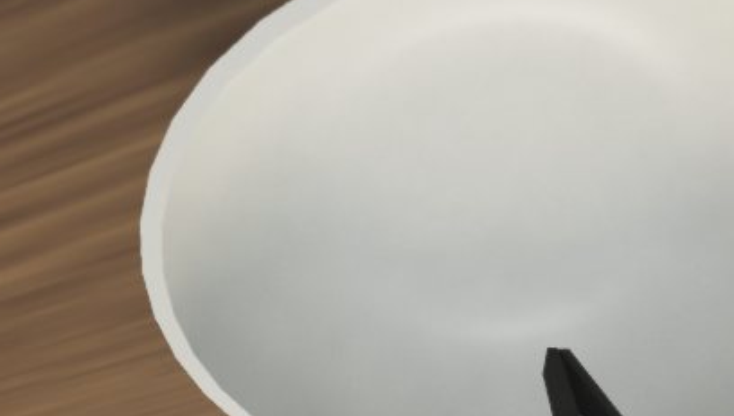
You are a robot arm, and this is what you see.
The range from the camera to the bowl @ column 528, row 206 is 16.6 cm.
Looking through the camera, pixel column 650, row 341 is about 17.5 cm away.
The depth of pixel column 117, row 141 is 16.3 cm.
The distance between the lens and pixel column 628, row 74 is 15.0 cm.
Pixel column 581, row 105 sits 15.4 cm from the camera.
